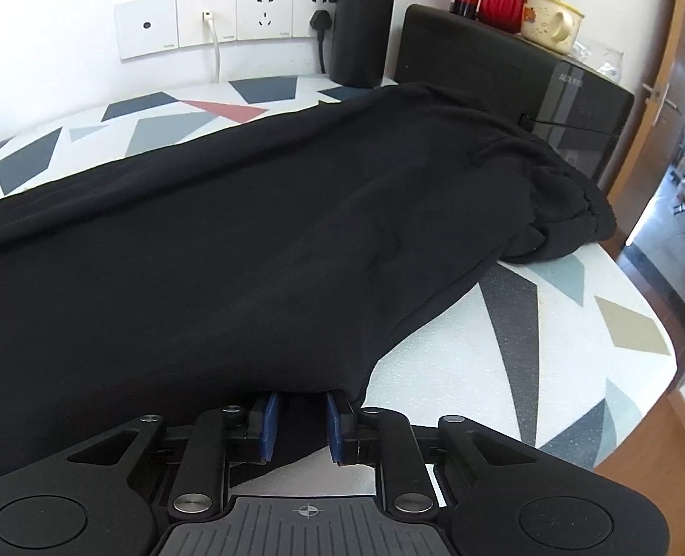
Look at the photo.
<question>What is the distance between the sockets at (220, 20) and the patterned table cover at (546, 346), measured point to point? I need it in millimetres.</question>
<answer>546</answer>
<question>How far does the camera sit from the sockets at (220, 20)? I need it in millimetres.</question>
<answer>420</answer>
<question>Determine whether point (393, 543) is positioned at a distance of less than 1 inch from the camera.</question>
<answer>no</answer>
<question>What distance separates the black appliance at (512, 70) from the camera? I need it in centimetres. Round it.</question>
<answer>37</answer>
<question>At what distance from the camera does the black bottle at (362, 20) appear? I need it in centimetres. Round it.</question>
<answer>43</answer>
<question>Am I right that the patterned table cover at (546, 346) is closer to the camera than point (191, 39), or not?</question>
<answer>yes</answer>
